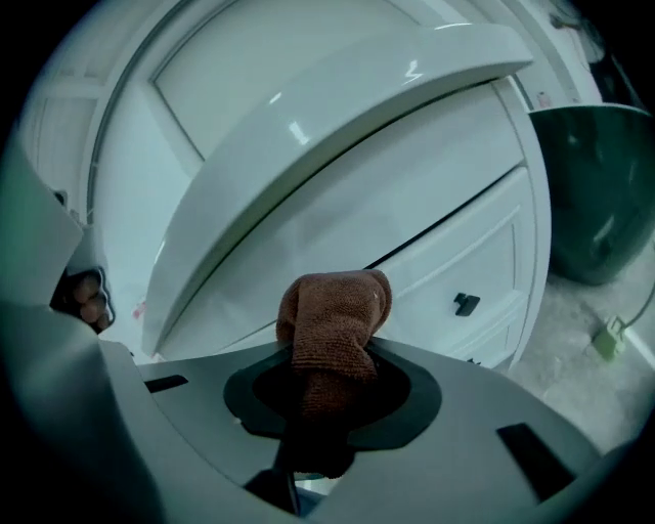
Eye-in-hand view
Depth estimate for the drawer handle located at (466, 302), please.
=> 15.8 cm
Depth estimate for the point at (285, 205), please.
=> 12.5 cm
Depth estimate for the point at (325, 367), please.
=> 6.1 cm
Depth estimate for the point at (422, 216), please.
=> 12.4 cm
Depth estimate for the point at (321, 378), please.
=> 6.0 cm
